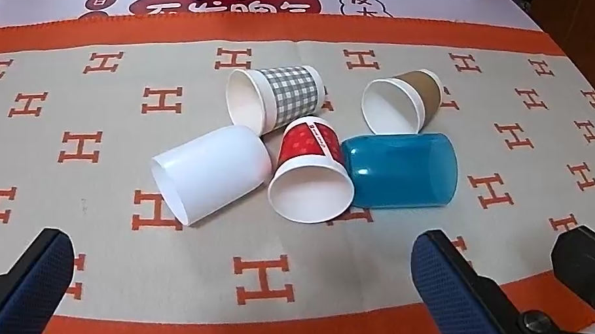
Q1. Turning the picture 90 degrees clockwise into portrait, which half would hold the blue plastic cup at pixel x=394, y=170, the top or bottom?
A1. Bottom.

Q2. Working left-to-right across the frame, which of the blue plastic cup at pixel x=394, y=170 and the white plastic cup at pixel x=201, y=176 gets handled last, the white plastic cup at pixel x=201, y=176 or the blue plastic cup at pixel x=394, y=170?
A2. The blue plastic cup.

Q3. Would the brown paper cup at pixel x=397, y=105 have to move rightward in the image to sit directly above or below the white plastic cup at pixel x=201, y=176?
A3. No.

